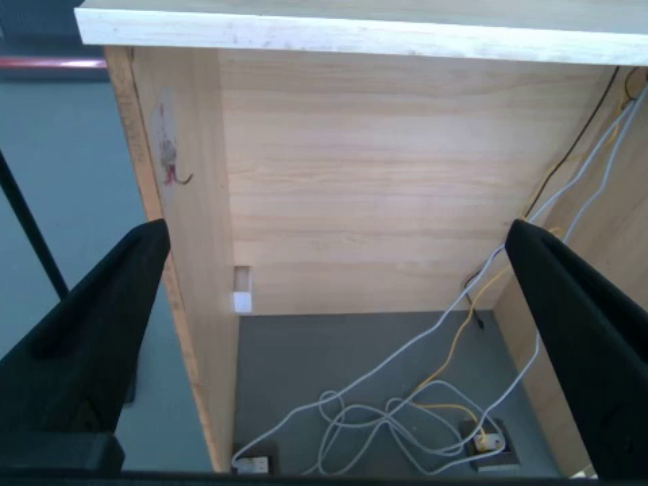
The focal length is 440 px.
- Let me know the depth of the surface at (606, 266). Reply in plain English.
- 92.8 cm, roughly.
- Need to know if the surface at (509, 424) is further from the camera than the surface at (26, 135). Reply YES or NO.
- NO.
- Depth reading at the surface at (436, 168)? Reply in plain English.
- 96.2 cm.
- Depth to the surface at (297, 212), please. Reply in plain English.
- The depth is 99.9 cm.
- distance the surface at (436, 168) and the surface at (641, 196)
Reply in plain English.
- My estimate is 36.4 cm.
